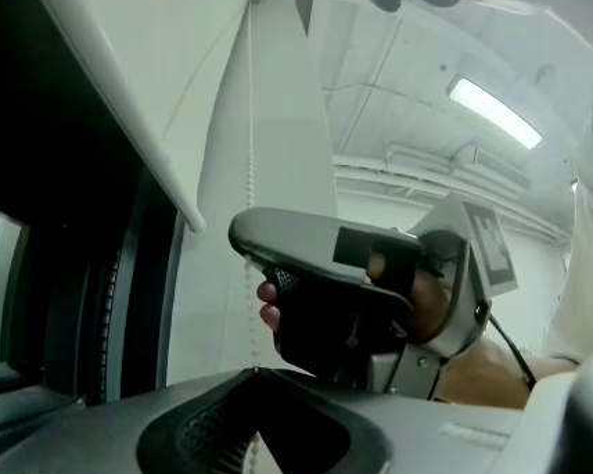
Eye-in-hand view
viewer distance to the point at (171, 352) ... 211 millimeters
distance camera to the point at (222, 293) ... 253 millimeters
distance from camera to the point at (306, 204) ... 320 millimeters
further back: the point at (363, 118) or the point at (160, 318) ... the point at (363, 118)
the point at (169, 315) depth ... 219 millimeters
